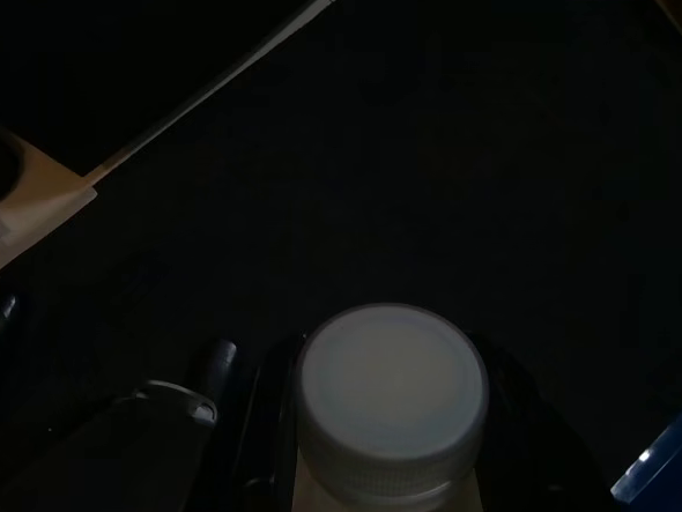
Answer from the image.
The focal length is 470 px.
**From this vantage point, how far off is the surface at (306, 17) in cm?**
61.7cm

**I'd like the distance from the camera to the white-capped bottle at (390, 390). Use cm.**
7.6cm

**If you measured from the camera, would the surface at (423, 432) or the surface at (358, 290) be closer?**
the surface at (423, 432)

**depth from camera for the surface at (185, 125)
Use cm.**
58.6cm

